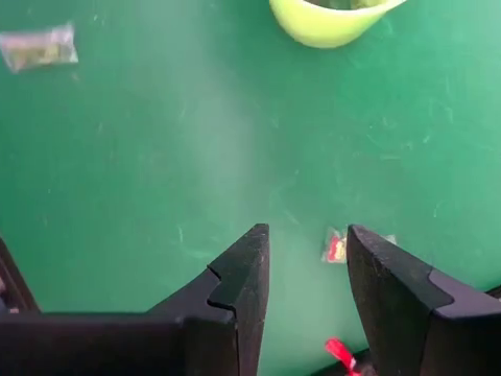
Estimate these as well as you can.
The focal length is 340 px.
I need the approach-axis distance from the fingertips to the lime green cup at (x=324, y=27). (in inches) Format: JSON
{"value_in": 8.1}
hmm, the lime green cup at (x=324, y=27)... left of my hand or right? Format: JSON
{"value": "right"}
